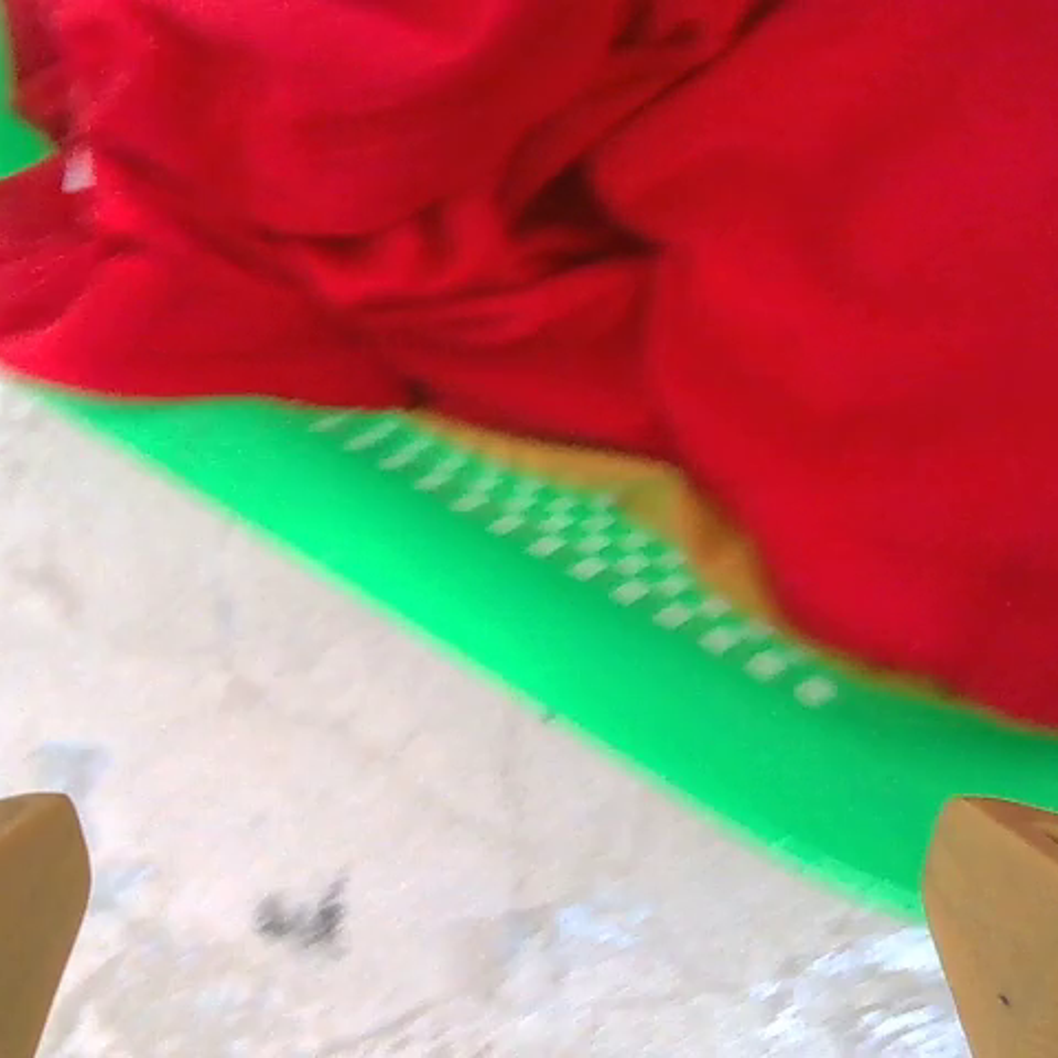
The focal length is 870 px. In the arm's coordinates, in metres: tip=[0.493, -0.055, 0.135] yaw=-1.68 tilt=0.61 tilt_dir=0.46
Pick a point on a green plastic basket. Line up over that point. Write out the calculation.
Green plastic basket: pixel (838, 770)
Spot straight below the gripper: (683, 683)
Error right in the image ≈ 0.034 m
Error up in the image ≈ 0.003 m
Image right, in the arm's axes = (cos(yaw), sin(yaw)) = (cos(-1.68), sin(-1.68)) = (-0.109, -0.994)
Image up, in the arm's axes = (-sin(yaw), cos(yaw)) = (0.994, -0.109)
Move = error right × image right + error up × image up = 0.034 × (-0.109, -0.994) + 0.003 × (0.994, -0.109) = (-0.001, -0.034) m
Target = tip + move = (0.493, -0.055) + (-0.001, -0.034) = (0.492, -0.089) m
Distance to move = √((-0.001)² + (-0.034)²) = 0.034 m
Lined up before the move (within 0.02 m)? 0.034 ≥ 0.02, so no
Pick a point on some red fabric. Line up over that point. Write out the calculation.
Red fabric: pixel (862, 263)
Spot straight below the gripper: (683, 683)
Error right in the image ≈ 0.038 m
Error up in the image ≈ 0.072 m
Image right, in the arm's axes = (cos(yaw), sin(yaw)) = (cos(-1.68), sin(-1.68)) = (-0.109, -0.994)
Image up, in the arm's axes = (-sin(yaw), cos(yaw)) = (0.994, -0.109)
Move = error right × image right + error up × image up = 0.038 × (-0.109, -0.994) + 0.072 × (0.994, -0.109) = (0.067, -0.046) m
Target = tip + move = (0.493, -0.055) + (0.067, -0.046) = (0.560, -0.101) m
Distance to move = √(0.067² + (-0.046)²) = 0.081 m
Lined up before the move (within 0.02 m)? 0.081 ≥ 0.02, so no
